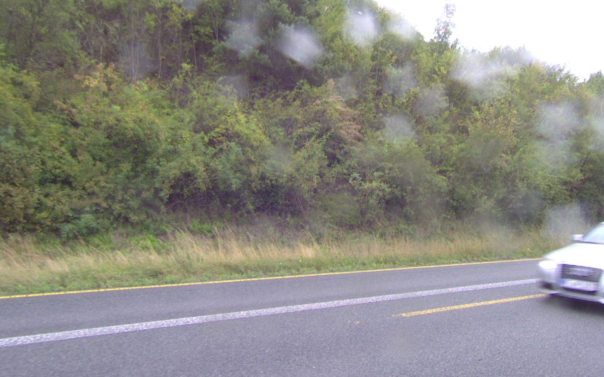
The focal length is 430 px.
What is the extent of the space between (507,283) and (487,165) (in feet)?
38.1

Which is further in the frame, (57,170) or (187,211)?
(187,211)

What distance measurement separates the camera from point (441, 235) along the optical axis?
16409 millimetres

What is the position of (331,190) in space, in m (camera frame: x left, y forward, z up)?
(-1.12, 16.85, -0.07)

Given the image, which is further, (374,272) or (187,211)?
(187,211)

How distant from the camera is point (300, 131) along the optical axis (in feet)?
54.3

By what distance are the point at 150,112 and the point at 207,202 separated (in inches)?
127

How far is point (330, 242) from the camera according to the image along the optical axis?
14115 millimetres

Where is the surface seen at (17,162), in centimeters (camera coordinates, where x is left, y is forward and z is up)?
(665, 1008, 58)

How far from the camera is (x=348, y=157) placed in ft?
54.9

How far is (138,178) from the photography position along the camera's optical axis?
1192cm

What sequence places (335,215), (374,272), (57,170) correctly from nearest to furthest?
1. (374,272)
2. (57,170)
3. (335,215)

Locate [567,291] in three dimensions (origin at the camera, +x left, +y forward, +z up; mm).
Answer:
(-4949, 8089, -1858)

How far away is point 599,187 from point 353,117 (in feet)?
57.4

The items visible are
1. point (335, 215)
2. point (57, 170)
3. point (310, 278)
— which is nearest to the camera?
point (310, 278)

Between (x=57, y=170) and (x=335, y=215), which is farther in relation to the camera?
(x=335, y=215)

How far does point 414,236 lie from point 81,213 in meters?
11.4

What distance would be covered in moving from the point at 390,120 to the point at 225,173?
12.2 m

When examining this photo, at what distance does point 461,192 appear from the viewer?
18.8 metres

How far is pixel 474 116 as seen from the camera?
2416 centimetres

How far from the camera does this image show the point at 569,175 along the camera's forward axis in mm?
23822

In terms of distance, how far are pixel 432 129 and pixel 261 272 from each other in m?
15.8

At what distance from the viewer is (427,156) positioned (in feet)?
64.5
